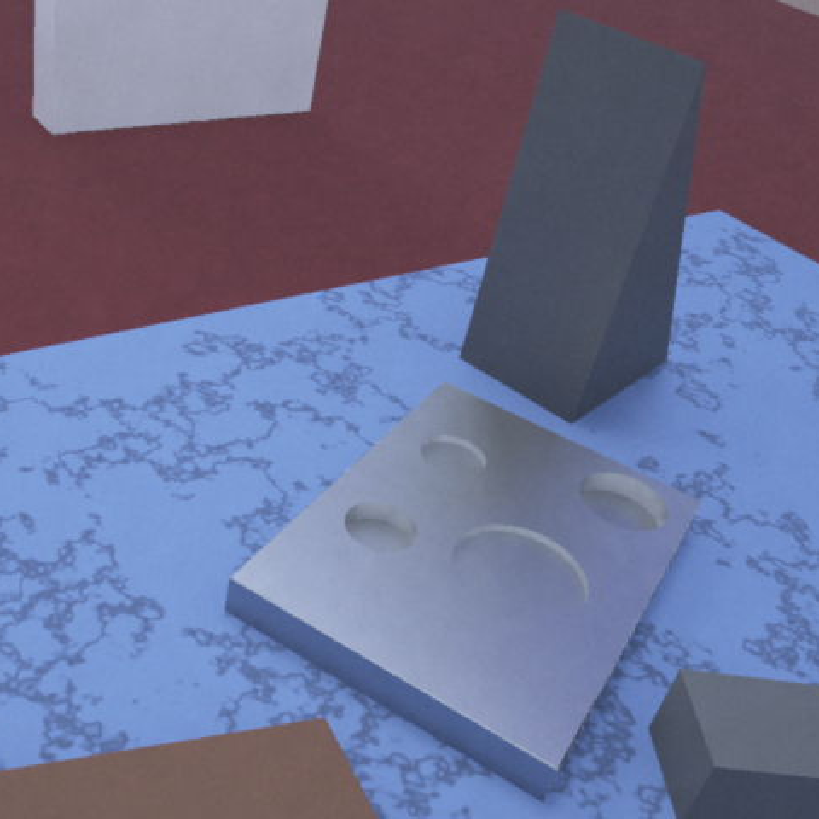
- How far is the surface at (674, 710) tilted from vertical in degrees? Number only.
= 0
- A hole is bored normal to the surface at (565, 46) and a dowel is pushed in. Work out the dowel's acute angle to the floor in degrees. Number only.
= 0
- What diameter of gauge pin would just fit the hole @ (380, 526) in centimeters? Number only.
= 2.6
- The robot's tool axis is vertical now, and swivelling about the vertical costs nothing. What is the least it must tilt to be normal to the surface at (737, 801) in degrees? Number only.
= 90
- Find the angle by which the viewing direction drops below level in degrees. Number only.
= 34
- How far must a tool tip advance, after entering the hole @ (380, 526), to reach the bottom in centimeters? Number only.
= 0.8
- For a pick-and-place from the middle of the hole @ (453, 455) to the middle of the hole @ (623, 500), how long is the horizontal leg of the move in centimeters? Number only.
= 6.7
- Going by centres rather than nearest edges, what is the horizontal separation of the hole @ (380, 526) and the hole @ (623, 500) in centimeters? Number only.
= 10.2
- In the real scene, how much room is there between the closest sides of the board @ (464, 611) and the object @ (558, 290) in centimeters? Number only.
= 3.5
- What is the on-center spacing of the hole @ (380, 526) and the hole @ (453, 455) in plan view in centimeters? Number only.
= 5.6
